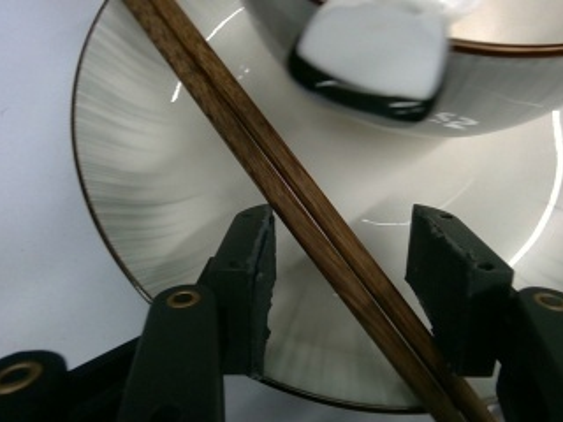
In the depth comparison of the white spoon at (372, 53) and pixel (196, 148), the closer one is the white spoon at (372, 53).
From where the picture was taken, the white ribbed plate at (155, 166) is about 0.126 m away.
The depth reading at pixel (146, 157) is 0.124 m.
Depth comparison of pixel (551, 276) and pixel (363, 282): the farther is pixel (551, 276).
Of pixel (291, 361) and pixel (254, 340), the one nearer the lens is pixel (254, 340).
